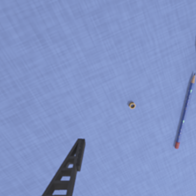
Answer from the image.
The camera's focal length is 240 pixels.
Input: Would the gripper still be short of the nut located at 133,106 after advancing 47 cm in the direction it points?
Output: No
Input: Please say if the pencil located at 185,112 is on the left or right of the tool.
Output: Right
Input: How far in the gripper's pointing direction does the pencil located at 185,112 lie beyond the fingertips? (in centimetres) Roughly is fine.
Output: 21 cm
